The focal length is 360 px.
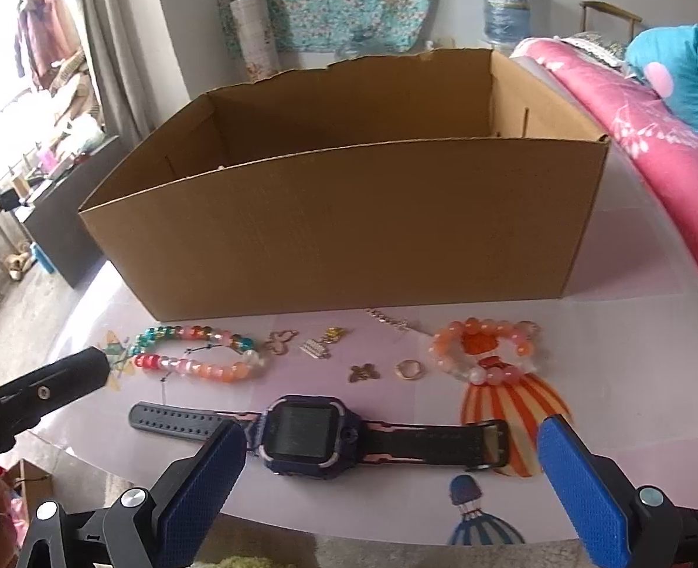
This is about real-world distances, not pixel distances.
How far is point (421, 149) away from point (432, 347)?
0.103 metres

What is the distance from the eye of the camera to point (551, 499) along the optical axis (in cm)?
12.4

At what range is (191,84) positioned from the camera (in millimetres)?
1456

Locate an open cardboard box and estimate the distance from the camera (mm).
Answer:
(357,229), 175 mm

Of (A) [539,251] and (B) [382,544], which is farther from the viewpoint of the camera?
(A) [539,251]

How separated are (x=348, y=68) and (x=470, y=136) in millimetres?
145

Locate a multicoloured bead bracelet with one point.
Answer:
(199, 355)

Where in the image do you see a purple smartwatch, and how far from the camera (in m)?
[307, 432], 0.161 m

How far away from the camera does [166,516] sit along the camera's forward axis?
6.1 cm

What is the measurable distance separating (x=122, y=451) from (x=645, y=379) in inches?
12.84

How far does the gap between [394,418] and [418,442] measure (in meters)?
0.020

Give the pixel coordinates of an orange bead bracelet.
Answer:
(486,349)

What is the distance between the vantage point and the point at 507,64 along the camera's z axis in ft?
0.769

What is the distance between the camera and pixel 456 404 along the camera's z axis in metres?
0.169

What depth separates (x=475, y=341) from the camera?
0.630ft

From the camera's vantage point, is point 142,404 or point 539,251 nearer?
point 539,251

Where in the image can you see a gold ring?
(408, 369)

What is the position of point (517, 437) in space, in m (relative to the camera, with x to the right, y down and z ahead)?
(0.081, 0.074, 0.150)

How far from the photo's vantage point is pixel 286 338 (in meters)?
0.220

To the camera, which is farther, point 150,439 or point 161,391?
point 161,391

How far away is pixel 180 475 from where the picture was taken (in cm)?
7.5

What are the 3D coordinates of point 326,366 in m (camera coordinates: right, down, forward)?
(-0.013, 0.046, 0.201)
